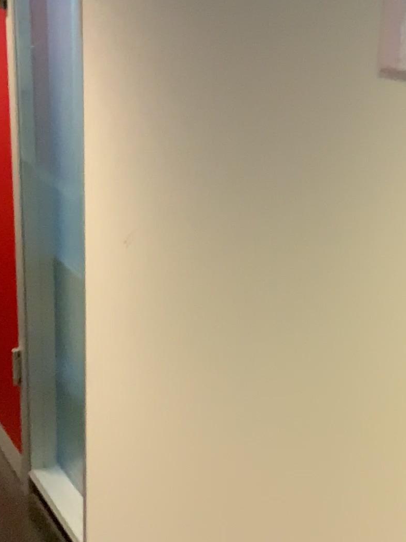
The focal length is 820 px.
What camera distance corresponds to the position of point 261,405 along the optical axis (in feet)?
4.55

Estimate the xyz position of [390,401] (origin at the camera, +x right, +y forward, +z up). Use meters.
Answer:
(0.25, 1.11, -0.17)

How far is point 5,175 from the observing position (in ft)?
8.10

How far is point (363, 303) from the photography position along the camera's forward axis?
1.13 m

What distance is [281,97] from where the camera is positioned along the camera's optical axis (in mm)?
1216

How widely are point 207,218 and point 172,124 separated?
0.66 feet

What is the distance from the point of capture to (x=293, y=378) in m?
1.30

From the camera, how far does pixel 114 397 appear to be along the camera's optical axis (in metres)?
1.95

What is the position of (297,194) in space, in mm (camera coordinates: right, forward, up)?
(140, 1216, 113)

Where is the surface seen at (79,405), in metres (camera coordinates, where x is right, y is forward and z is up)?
(-0.36, 2.44, -0.39)

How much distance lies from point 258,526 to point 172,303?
17.3 inches

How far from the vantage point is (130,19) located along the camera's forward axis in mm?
1619

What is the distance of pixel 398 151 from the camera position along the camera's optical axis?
102cm

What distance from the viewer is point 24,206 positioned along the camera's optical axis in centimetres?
245
